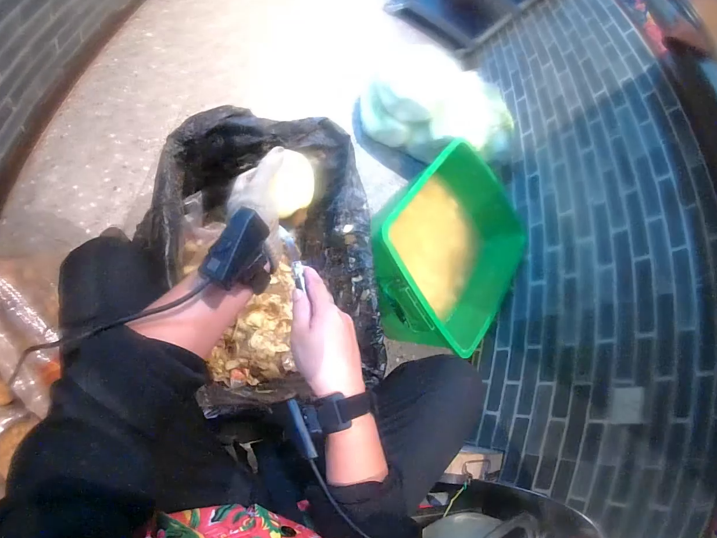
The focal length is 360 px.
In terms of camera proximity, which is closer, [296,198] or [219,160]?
[296,198]

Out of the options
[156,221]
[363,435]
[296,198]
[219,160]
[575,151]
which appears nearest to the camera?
[363,435]

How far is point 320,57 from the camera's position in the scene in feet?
3.50

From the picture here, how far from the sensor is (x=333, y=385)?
31.0 cm

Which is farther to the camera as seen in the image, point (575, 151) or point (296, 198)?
point (575, 151)

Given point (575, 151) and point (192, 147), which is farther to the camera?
point (575, 151)

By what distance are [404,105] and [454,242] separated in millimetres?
433

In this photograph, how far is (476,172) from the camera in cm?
99.6

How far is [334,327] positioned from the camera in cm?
33.7

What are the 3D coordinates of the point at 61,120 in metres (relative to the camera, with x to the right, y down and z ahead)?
(-0.743, -0.394, 0.622)

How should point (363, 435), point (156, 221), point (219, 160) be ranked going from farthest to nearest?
1. point (219, 160)
2. point (156, 221)
3. point (363, 435)

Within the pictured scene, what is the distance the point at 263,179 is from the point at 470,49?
1.55m

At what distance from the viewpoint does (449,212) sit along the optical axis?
3.487ft

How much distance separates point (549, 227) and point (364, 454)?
97.2 centimetres

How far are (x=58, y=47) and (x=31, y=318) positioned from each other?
654mm

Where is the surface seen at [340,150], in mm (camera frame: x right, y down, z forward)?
(-29, -229, 666)

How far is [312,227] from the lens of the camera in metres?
0.81

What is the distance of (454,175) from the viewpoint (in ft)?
3.36

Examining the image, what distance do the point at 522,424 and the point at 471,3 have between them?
5.981 feet

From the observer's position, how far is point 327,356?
32.2 cm

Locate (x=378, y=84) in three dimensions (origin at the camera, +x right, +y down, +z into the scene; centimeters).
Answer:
(8.8, -60.4, 107.3)

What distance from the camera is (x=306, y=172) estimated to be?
0.40 m

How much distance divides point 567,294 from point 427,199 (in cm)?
50.8
